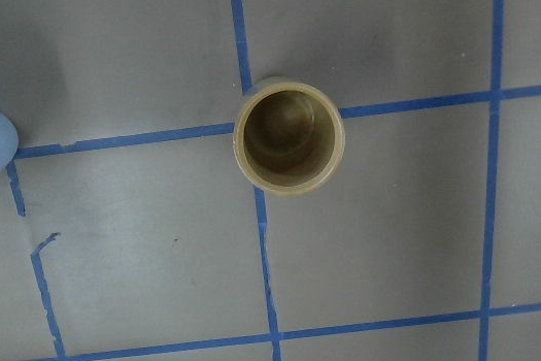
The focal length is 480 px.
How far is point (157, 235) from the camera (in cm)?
50.4
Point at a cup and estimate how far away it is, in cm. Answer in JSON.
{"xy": [290, 127], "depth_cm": 46.2}
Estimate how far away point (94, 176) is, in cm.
48.3
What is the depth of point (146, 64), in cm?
45.1
